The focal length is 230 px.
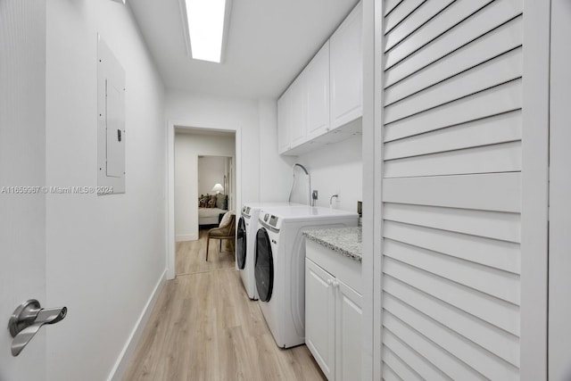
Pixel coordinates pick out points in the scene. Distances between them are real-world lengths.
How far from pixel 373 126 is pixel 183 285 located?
2884 millimetres

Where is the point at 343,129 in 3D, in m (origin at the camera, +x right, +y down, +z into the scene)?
(0.47, -0.48, 1.82)

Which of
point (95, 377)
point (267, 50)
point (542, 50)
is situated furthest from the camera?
point (267, 50)

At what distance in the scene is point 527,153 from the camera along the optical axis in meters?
0.40

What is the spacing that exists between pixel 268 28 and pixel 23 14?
5.57 feet

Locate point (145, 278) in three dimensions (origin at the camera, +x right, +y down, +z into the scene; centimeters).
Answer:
(-122, 77, 199)

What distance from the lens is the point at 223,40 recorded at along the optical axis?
1904 millimetres

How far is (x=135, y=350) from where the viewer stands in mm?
1634

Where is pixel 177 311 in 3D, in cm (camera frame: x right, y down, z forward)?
(-103, 116, 218)

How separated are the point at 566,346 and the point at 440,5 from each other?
71cm

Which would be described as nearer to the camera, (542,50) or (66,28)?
(542,50)

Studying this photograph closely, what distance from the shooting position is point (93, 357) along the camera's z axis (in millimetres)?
1085

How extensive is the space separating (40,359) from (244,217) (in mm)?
2053

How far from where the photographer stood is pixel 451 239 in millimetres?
529

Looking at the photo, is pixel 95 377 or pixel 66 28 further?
pixel 95 377

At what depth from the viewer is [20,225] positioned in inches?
16.8

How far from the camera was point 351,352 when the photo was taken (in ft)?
3.57

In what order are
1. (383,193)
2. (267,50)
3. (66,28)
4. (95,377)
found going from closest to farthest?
(383,193) → (66,28) → (95,377) → (267,50)

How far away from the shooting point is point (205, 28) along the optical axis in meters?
1.79

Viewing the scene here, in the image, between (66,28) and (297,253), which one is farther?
(297,253)

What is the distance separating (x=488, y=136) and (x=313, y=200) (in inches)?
88.9

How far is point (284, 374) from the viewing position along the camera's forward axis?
1453 millimetres

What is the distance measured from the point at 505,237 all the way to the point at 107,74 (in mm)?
1761
